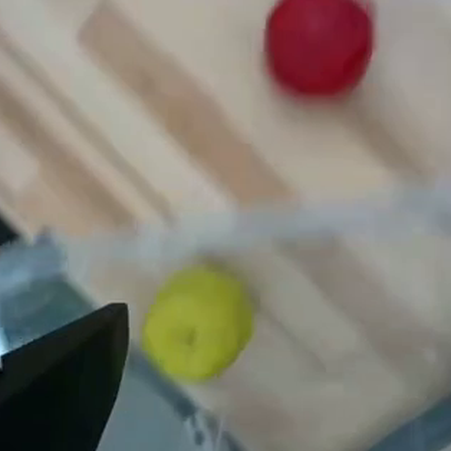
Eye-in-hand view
Input: Of the red ball-shaped fruit at x=319, y=36 and the yellow-green round fruit at x=198, y=321, how many sit further right in the photo than the yellow-green round fruit at x=198, y=321: none or one?
Output: one
Input: To carry the yellow-green round fruit at x=198, y=321 over to the red ball-shaped fruit at x=319, y=36, should the arm head toward the right side of the frame?
Output: yes
